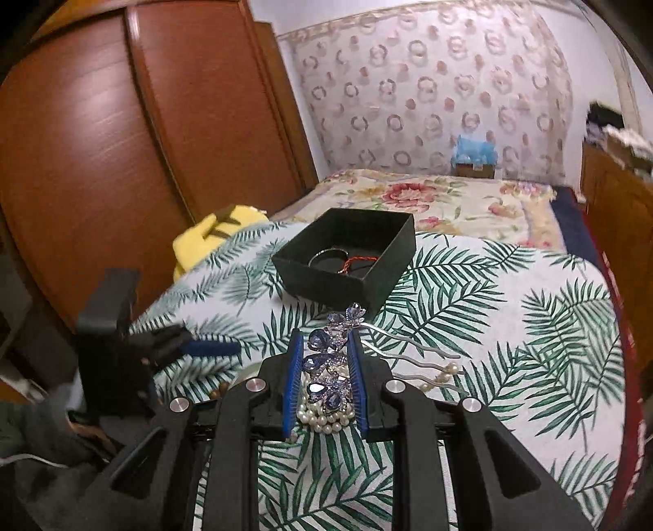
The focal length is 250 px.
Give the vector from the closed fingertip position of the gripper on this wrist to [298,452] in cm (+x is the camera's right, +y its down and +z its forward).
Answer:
(-2.2, 10.3, 3.3)

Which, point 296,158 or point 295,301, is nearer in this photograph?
point 295,301

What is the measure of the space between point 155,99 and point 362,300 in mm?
1065

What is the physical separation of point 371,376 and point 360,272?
23.3 centimetres

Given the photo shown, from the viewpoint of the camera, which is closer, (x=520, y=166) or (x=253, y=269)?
(x=253, y=269)

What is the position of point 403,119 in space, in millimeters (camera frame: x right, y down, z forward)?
(632, -1266, 1684)

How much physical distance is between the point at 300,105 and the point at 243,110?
1228 millimetres

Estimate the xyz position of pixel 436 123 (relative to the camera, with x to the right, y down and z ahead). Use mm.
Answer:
(873, -1200, 1580)

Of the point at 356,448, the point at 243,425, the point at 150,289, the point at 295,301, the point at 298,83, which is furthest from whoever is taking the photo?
the point at 298,83

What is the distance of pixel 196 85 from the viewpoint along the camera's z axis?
749mm

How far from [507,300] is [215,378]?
0.324 metres

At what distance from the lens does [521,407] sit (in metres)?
0.131

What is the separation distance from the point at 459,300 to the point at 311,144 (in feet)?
7.769

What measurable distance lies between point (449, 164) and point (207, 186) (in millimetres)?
1791

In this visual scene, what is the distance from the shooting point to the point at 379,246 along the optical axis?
0.334m

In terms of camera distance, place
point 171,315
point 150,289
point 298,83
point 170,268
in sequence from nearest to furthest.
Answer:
1. point 171,315
2. point 150,289
3. point 170,268
4. point 298,83

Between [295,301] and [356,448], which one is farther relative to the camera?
[295,301]

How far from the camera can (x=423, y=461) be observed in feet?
0.153

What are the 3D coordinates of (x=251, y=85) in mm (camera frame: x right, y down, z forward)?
(-387, -990, 992)

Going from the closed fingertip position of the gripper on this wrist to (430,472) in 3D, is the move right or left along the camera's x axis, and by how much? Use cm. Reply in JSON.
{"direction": "right", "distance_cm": 2.4}

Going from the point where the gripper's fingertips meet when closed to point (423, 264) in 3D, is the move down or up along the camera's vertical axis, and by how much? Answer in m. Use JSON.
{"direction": "up", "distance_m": 0.050}

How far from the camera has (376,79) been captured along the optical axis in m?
1.542

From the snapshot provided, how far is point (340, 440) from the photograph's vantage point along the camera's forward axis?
0.539ft

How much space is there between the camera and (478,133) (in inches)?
57.02

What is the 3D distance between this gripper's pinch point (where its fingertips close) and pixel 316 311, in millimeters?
157

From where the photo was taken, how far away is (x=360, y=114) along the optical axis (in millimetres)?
1823

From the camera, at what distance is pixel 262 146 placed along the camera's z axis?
1163 mm
